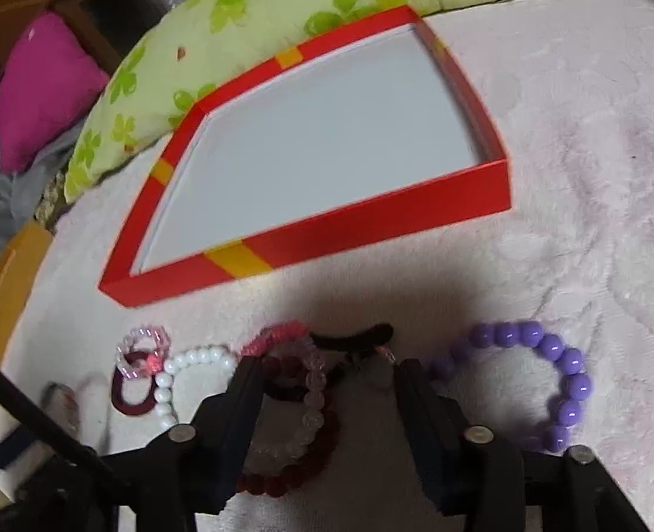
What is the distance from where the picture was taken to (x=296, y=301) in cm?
17.5

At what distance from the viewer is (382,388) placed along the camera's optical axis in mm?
132

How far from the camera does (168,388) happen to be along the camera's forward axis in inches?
7.28

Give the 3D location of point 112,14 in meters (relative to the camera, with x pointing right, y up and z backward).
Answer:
(-0.631, 0.748, -0.727)

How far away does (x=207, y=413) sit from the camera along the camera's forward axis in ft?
0.28

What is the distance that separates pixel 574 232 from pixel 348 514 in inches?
5.76

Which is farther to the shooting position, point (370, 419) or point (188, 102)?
point (188, 102)

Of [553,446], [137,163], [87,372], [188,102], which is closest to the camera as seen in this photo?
[553,446]

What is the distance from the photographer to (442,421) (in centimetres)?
7.9

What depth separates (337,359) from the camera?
14.6 cm

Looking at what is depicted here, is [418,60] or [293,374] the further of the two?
[418,60]

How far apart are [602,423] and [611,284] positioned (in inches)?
2.14

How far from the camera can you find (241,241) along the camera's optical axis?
171 millimetres

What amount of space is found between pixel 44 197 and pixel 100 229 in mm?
384

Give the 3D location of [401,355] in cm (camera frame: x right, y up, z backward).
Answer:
(2.9, -3.5, -13.6)

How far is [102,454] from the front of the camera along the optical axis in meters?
0.18

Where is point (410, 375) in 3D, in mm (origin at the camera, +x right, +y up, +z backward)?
(24, -32, -99)

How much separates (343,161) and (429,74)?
0.10m

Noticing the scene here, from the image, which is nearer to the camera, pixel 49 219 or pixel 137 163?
pixel 137 163

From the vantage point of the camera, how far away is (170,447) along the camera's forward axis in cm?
7.0

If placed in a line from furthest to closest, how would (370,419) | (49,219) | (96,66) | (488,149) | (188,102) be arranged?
(96,66) → (49,219) → (188,102) → (488,149) → (370,419)

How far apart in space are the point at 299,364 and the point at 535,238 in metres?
0.11

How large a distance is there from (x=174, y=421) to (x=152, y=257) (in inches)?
5.65
